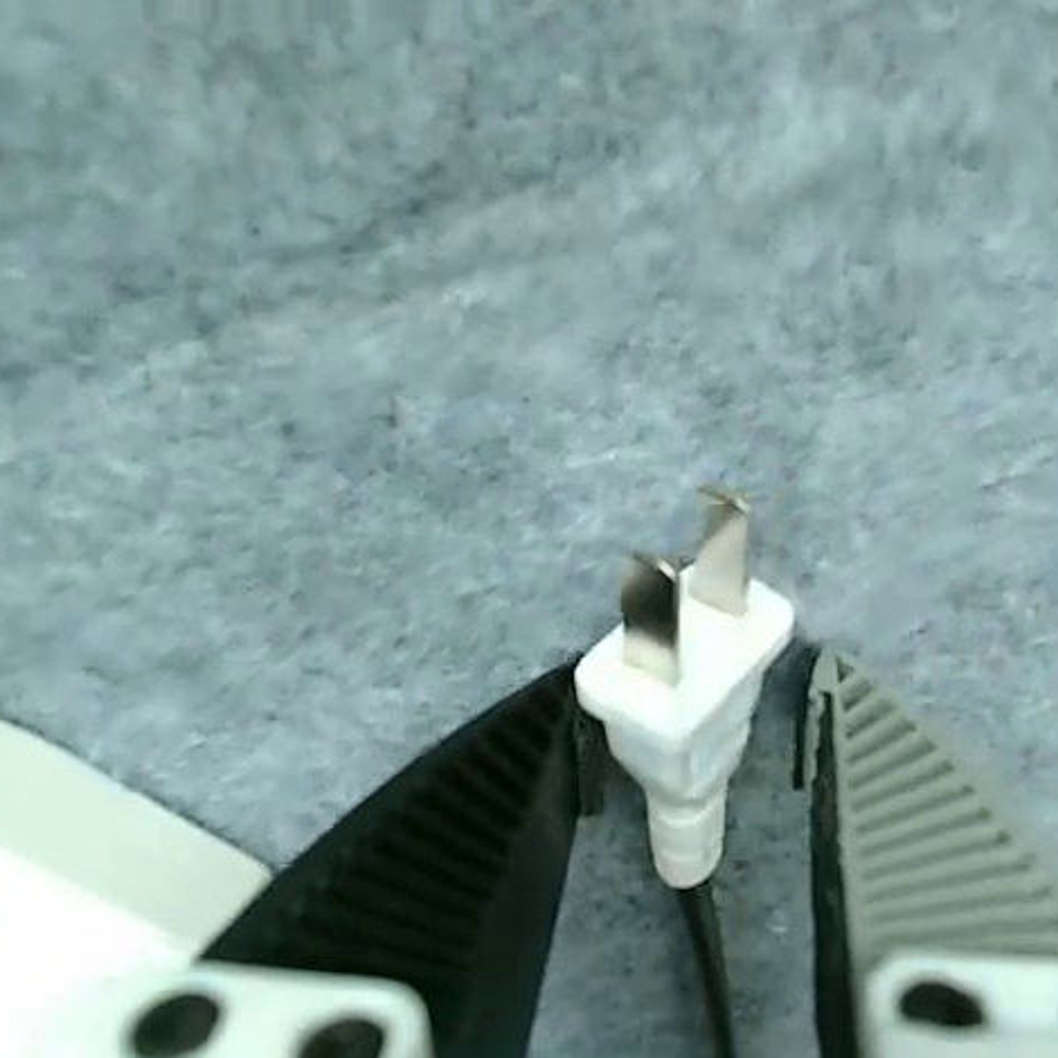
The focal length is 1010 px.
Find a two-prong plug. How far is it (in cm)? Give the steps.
Location: (678, 698)
Edges: (586, 654), (755, 709)
Size in pixels = sqrt((755 - 586)^2 + (709 - 654)^2) = 178 px
Physical size ≈ 2.0 cm
Depth = focal length * physical size / size in pixels = 1010 * 2.0 / 178 = 11.3 cm
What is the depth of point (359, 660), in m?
0.116
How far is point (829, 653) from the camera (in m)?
0.120
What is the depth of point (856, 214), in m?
0.096
